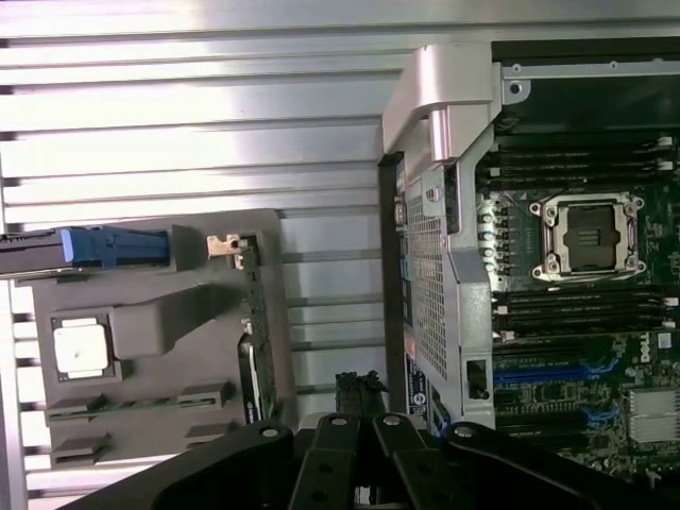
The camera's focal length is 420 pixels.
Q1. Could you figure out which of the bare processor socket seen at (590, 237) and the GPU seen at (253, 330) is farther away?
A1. bare processor socket

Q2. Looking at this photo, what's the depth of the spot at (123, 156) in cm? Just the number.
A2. 36.6

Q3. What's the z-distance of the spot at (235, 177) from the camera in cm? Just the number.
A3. 36.9

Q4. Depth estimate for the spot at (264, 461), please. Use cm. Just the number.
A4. 9.5

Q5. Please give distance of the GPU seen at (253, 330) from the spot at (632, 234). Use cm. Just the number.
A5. 32.8

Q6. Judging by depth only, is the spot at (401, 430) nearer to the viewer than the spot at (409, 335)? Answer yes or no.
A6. Yes

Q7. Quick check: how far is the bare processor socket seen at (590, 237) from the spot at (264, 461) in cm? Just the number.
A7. 35.9

